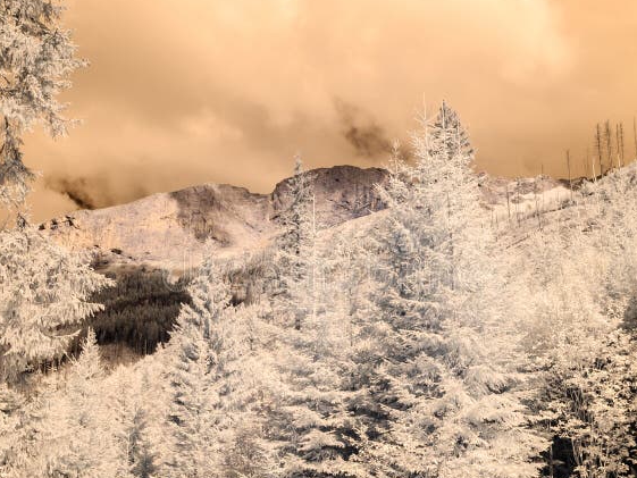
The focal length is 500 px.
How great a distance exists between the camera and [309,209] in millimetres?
28377

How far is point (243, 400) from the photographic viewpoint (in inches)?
1183

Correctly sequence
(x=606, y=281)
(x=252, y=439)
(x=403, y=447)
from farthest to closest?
(x=606, y=281), (x=252, y=439), (x=403, y=447)

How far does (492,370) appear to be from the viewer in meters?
14.1

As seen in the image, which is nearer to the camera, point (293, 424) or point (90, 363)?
point (293, 424)

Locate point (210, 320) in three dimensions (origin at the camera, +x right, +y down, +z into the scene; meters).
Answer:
(-6.81, 5.21, 31.60)

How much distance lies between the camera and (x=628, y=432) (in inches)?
669

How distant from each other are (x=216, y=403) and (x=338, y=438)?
14540 mm

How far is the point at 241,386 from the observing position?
30394mm

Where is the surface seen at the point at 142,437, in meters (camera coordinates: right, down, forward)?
(-13.05, 14.80, 36.83)

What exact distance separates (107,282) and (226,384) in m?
23.9

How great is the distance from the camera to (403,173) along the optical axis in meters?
18.2

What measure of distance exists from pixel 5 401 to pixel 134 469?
33.1m

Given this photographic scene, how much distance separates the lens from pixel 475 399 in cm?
1407

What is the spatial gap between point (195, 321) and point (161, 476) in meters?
9.26

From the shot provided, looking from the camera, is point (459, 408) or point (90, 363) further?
point (90, 363)

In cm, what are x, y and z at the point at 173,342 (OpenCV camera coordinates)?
(-967, 693, 3327)

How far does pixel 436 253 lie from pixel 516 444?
587cm

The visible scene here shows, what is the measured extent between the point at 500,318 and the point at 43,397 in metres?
12.5

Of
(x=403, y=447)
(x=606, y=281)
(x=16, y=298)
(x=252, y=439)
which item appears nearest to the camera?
(x=16, y=298)

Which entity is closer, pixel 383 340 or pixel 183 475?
pixel 383 340

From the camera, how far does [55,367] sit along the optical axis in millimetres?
7513

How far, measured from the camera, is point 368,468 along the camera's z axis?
14.6 meters
